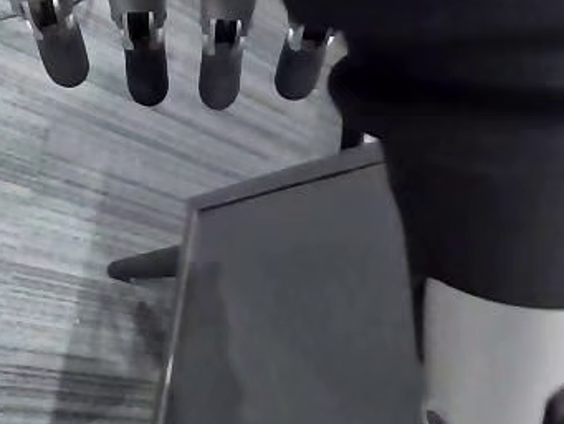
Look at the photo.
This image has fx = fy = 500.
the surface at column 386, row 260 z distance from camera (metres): 0.310
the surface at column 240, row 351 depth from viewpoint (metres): 0.401
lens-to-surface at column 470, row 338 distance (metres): 0.074
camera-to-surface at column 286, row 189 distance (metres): 0.396
